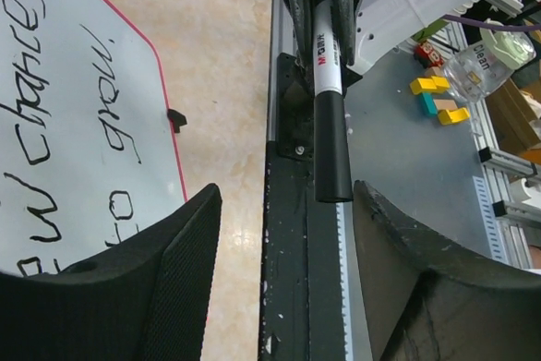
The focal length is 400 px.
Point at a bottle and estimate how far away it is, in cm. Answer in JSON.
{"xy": [483, 66], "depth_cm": 86.5}
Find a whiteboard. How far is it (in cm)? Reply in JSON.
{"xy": [59, 176], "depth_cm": 27.2}
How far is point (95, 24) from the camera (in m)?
0.389
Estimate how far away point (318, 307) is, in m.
0.511
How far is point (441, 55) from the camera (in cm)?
96.3
